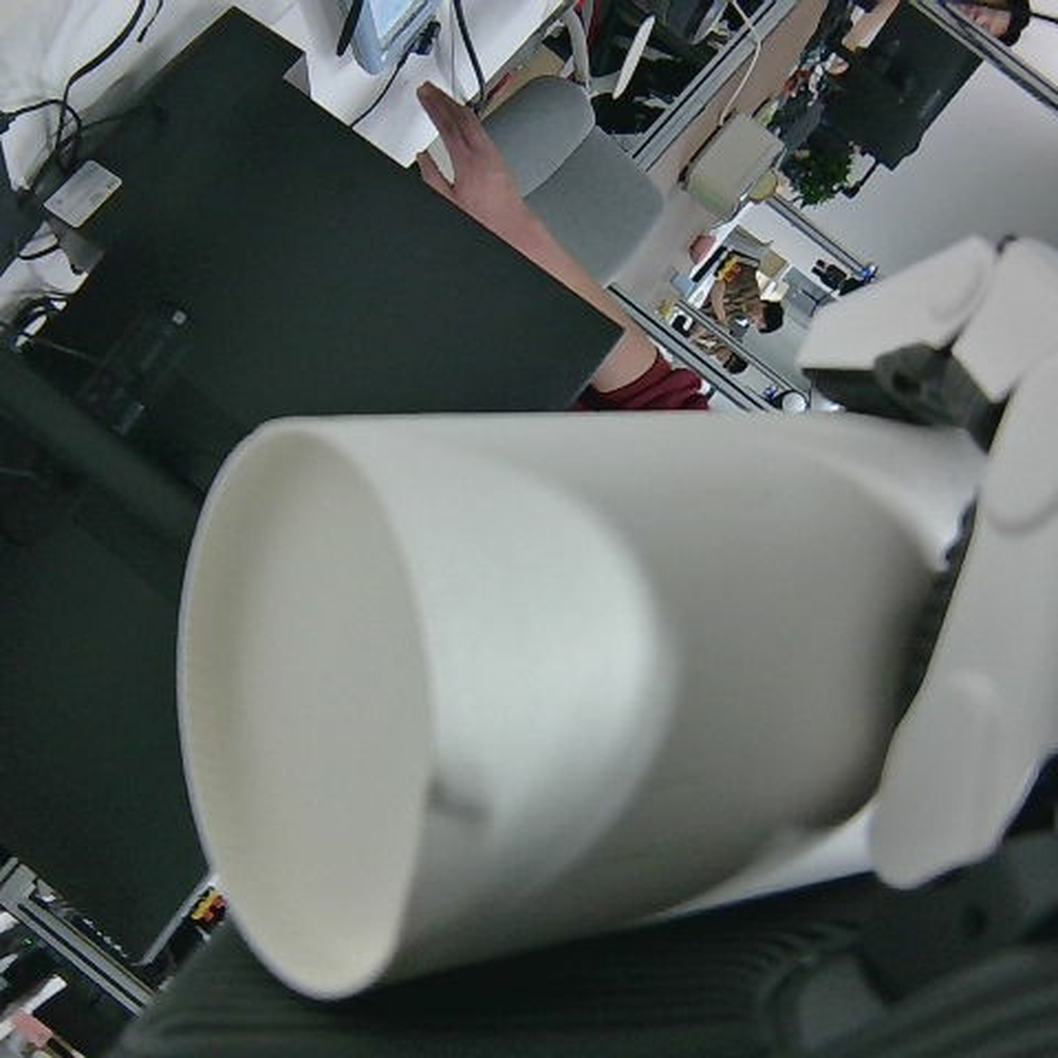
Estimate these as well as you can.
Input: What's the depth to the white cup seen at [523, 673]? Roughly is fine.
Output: The depth is 0.09 meters.
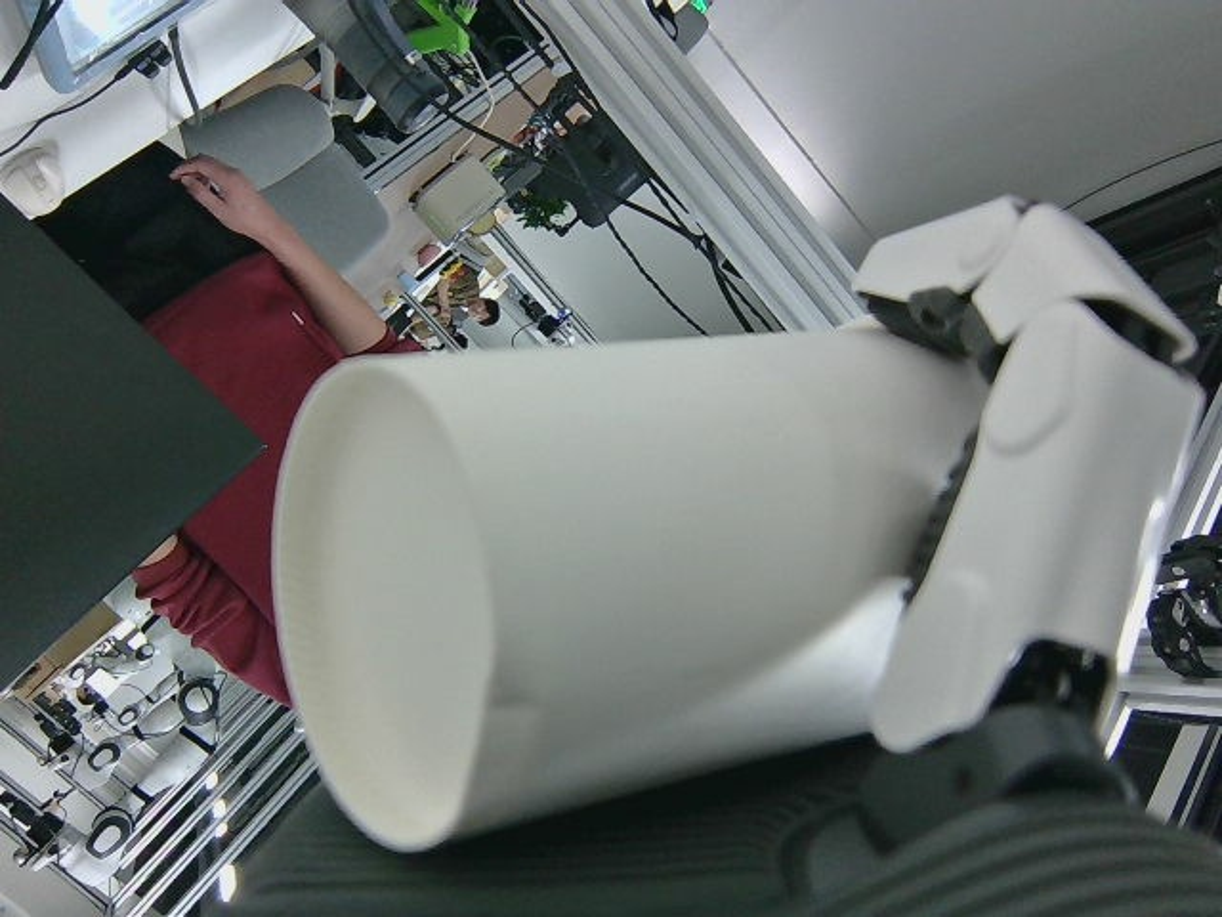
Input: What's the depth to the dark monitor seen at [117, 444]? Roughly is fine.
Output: The depth is 0.56 meters.
